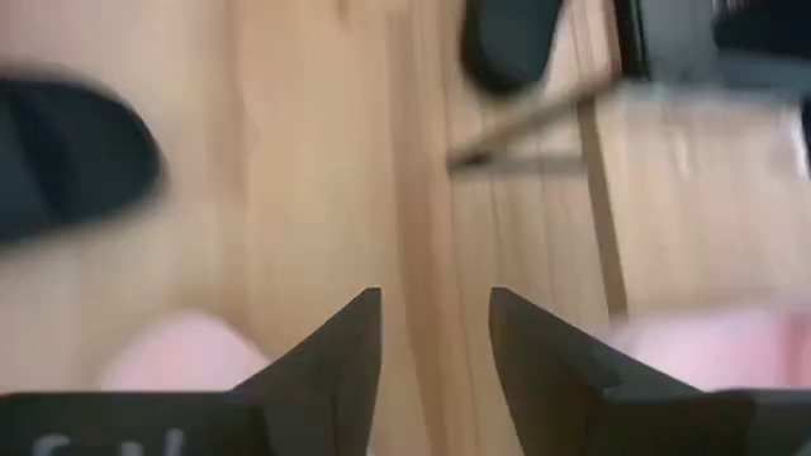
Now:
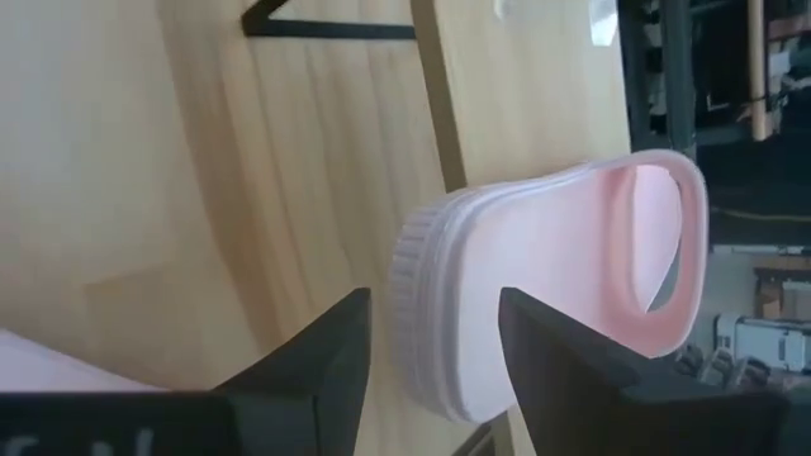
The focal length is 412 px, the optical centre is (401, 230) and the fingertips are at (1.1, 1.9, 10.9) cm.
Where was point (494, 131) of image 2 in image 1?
[659, 268]
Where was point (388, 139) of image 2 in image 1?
[553, 253]
